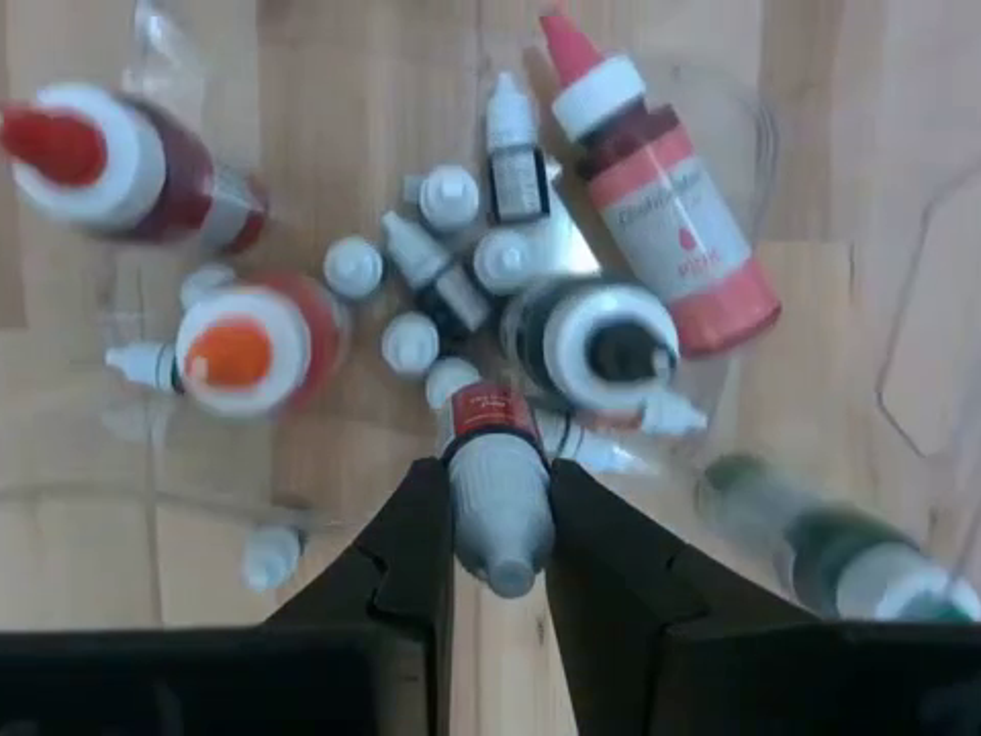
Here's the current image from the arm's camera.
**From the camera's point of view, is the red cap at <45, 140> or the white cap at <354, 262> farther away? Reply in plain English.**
Of the white cap at <354, 262> and the red cap at <45, 140>, the one with the larger depth is the white cap.

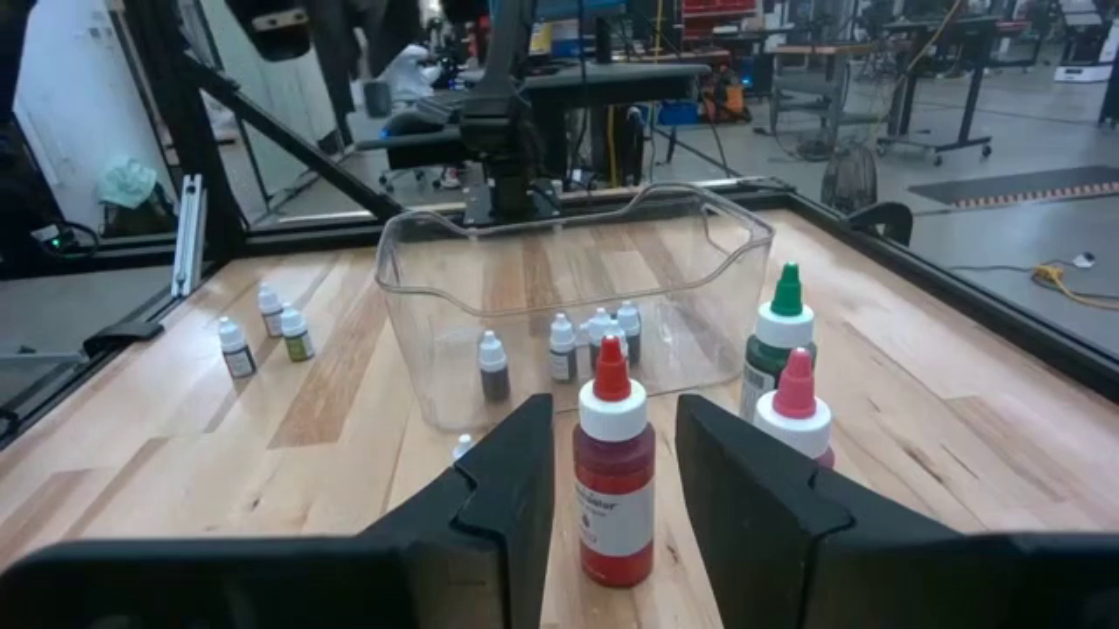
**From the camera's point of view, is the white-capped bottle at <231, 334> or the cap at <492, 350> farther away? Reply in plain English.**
Of the cap at <492, 350> and the white-capped bottle at <231, 334>, the one with the larger depth is the white-capped bottle.

